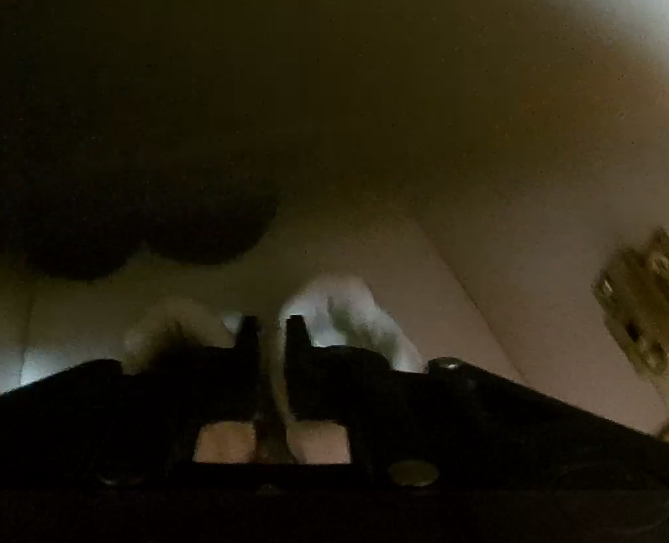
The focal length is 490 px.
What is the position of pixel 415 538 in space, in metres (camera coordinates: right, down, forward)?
(0.010, 0.031, 0.051)

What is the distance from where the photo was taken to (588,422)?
71 mm

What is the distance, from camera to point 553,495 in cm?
5.6

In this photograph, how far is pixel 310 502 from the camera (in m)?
0.06

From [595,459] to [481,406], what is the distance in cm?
2.3

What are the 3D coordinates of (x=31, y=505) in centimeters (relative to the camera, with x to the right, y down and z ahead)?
(-3.5, 3.0, 4.6)

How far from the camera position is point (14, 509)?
0.146 feet

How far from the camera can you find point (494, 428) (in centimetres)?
7.2

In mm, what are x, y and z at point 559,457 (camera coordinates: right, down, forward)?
(34, 28, 63)

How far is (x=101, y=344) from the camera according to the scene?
0.28 m

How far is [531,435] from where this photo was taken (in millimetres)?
68

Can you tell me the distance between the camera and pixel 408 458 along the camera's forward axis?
0.07 meters

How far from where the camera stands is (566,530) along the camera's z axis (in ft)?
0.16
